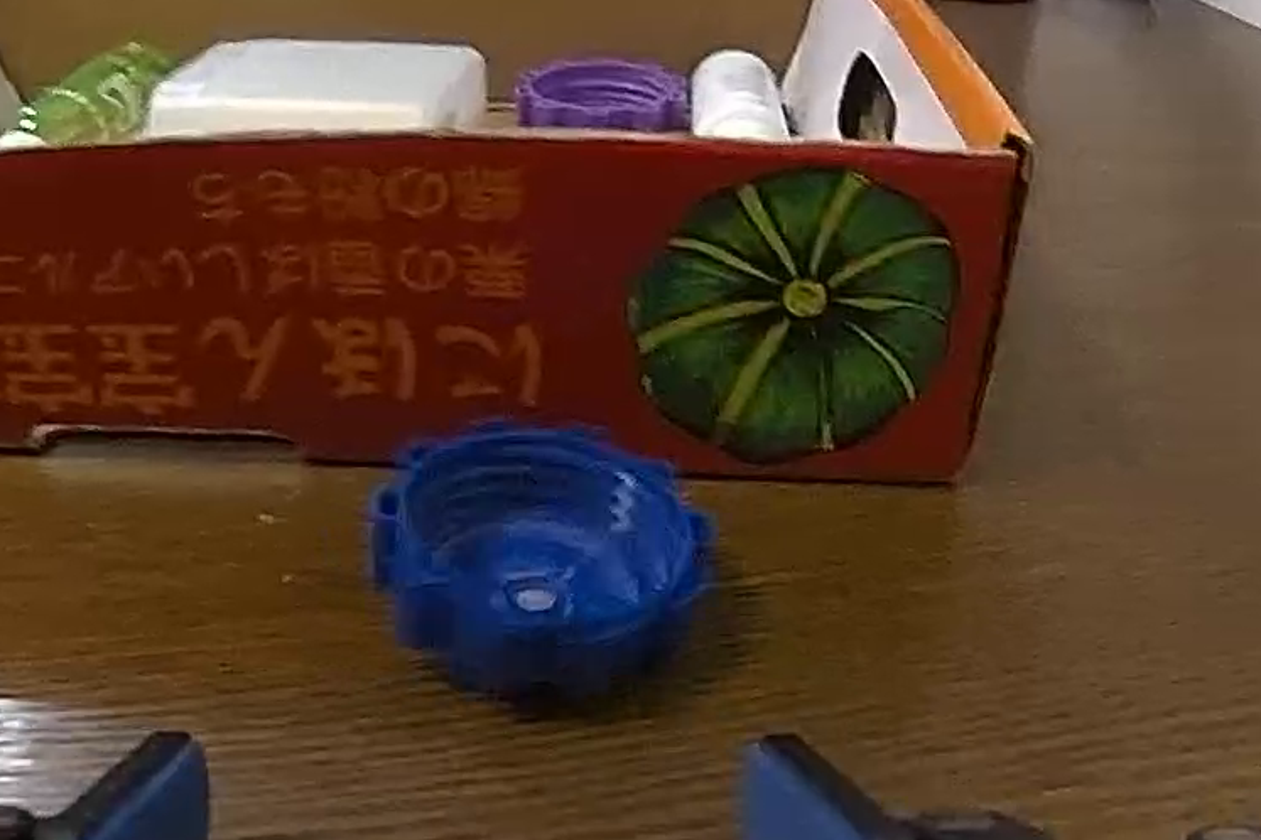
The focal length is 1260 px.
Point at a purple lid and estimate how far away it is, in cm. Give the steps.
Pixel: (574, 93)
Endpoints: (517, 91), (687, 97)
Size in the image = sqrt((687 - 517)^2 + (97 - 91)^2) = 170 px
Actual size: about 5.2 cm
Distance = focal length * actual size / size in the image = 1260 * 5.2 / 170 = 38.5 cm
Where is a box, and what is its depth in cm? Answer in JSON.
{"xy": [725, 306], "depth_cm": 21.5}
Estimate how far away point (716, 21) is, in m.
0.391
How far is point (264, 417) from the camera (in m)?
0.241
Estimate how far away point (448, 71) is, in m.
0.336
